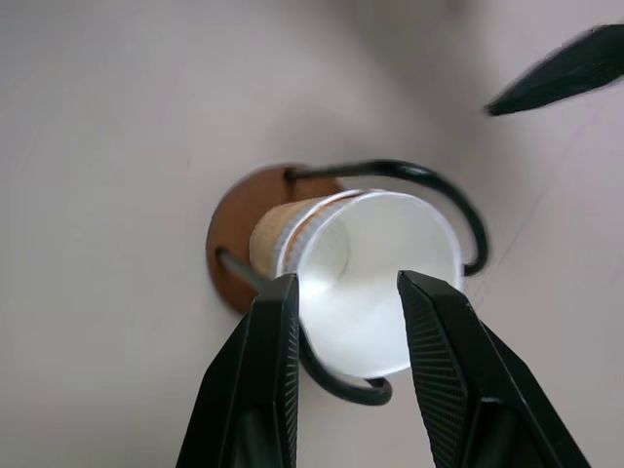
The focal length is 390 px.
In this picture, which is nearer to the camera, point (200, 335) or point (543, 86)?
point (543, 86)

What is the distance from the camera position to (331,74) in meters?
0.250

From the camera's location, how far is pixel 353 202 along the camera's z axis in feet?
0.514

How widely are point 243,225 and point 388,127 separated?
128 mm

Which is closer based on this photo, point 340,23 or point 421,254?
point 421,254

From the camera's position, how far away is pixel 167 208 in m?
0.217

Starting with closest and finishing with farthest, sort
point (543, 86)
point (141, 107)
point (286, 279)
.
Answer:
point (286, 279) < point (543, 86) < point (141, 107)

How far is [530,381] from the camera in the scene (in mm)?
62

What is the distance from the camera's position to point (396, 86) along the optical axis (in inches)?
10.78

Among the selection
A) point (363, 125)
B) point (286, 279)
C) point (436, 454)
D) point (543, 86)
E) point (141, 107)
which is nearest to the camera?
point (436, 454)

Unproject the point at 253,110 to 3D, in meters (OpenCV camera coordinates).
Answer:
(-0.032, -0.075, 0.230)

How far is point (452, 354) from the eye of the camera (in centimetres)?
6.6

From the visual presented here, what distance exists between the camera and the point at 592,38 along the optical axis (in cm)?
14.1

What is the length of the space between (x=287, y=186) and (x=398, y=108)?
10.5cm

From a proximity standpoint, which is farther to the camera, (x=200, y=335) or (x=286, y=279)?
(x=200, y=335)

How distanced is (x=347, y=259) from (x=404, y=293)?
0.401 ft

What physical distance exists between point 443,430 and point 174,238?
0.605 feet

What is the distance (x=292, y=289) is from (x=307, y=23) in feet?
0.678

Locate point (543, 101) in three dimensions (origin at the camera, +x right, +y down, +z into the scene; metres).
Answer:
(0.093, -0.052, 0.150)

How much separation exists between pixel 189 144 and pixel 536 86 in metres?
0.171

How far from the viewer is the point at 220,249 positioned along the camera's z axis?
0.230 m

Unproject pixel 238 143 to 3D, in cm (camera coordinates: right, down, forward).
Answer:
(-4.1, -5.4, 22.9)

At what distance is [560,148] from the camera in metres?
0.362
